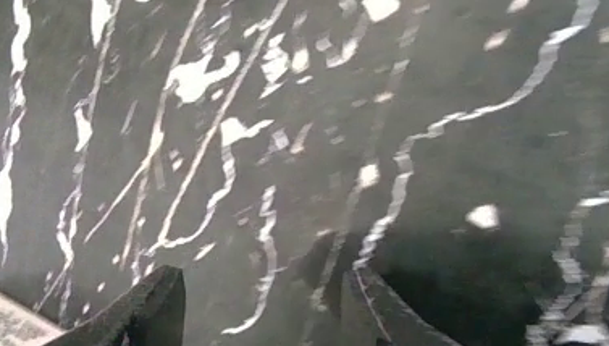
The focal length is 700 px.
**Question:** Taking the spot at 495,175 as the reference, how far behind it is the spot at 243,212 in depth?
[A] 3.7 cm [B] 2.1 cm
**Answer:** A

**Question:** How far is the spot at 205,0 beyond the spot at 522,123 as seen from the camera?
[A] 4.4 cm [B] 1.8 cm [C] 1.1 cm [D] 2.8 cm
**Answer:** A

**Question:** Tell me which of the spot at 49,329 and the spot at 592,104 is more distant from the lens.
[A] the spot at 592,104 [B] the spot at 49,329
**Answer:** B

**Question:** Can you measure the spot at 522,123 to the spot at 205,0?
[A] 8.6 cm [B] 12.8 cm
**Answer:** A

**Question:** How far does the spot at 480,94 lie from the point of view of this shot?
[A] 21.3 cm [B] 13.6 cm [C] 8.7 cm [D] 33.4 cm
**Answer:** B

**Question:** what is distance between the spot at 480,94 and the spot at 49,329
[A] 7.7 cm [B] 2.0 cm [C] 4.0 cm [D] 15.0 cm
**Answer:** D

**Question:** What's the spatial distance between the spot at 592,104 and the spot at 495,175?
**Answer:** 2.2 cm

